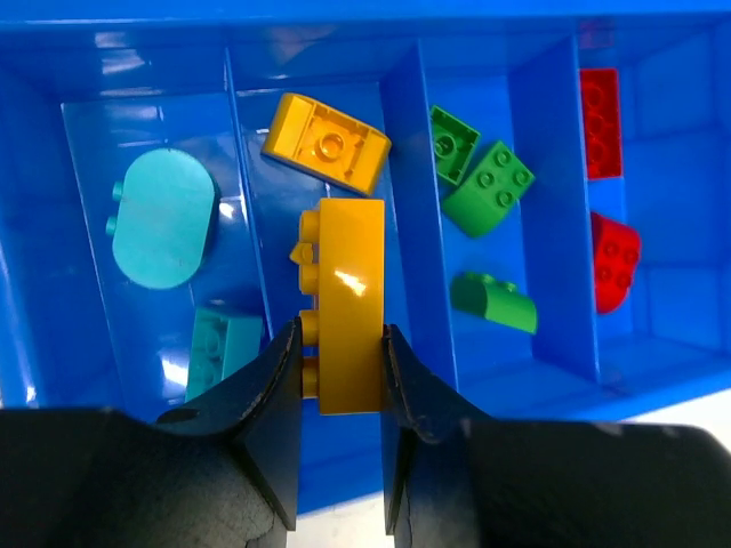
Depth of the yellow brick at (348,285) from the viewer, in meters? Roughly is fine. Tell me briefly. In camera coordinates, the yellow brick at (348,285) has a depth of 0.13 meters.
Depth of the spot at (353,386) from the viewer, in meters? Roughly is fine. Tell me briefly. In camera coordinates, the spot at (353,386) has a depth of 0.13 meters.
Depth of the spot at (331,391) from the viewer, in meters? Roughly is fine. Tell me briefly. In camera coordinates, the spot at (331,391) has a depth of 0.13 meters.
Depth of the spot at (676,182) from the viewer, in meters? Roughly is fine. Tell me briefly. In camera coordinates, the spot at (676,182) has a depth of 0.26 meters.
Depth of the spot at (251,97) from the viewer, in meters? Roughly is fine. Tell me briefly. In camera coordinates, the spot at (251,97) has a depth of 0.23 meters.
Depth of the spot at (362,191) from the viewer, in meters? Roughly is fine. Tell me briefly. In camera coordinates, the spot at (362,191) has a depth of 0.23 meters.
